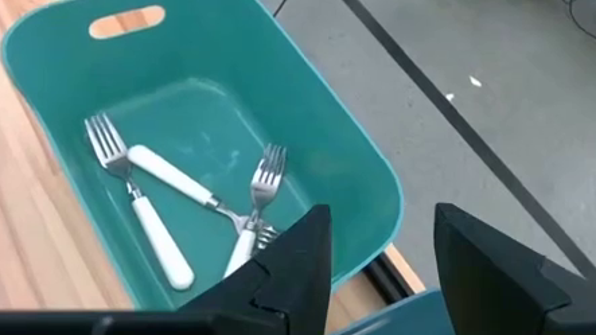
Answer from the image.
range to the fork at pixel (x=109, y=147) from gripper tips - 34.8 cm
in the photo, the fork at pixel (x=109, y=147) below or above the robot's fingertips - above
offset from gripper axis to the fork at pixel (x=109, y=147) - left 21.9 cm, down 7.9 cm
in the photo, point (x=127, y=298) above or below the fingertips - below
